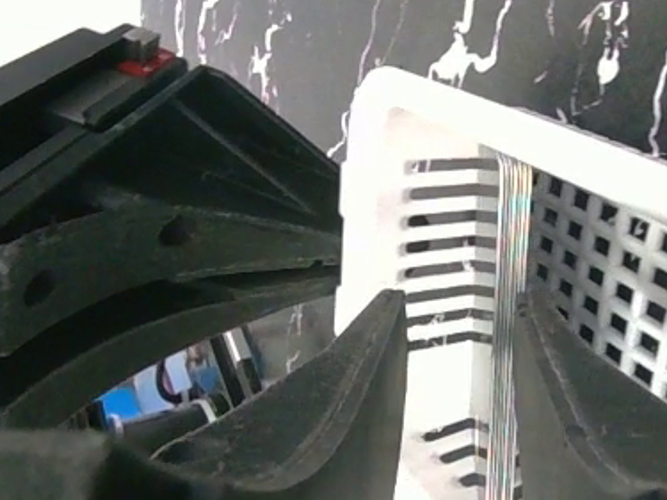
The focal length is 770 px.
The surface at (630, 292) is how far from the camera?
About 6.2 in

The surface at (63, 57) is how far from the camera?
About 7.6 in

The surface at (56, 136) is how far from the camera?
About 6.9 in

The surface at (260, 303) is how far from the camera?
About 8.3 in

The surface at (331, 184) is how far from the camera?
About 8.8 in

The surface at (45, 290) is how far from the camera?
About 6.3 in

